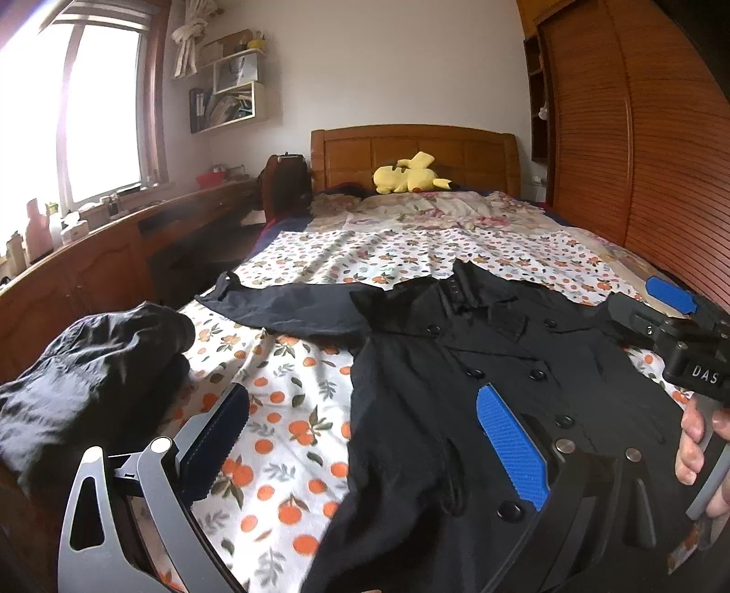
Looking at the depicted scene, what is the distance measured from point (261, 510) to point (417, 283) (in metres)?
0.50

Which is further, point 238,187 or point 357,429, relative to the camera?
point 238,187

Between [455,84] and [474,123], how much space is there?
0.34 meters

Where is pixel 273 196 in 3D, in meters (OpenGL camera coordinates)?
(-0.418, 0.511, -1.192)

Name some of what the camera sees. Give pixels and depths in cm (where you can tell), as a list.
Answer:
- folded dark garment (86, 373)
- wooden desk (91, 273)
- bed (410, 246): 88.9 cm
- yellow plush toy (405, 175): 159.9 cm
- wooden wardrobe (639, 136)
- black double-breasted coat (456, 365): 37.5 cm

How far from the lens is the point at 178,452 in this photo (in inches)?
2.48

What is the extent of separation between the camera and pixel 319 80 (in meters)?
1.54

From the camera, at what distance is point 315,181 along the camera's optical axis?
5.917ft

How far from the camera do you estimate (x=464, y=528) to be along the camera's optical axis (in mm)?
175

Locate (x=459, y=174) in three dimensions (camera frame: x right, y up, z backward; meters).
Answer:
(0.658, 0.905, -1.703)

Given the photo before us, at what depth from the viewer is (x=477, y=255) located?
79.1 cm

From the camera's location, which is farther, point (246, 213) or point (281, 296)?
point (246, 213)

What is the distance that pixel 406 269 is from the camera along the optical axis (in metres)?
0.72

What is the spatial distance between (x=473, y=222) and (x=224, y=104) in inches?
74.22

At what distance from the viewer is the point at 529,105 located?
1.46m

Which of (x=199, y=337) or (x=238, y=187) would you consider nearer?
(x=199, y=337)

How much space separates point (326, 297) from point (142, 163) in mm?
1766

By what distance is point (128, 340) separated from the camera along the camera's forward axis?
0.28 metres
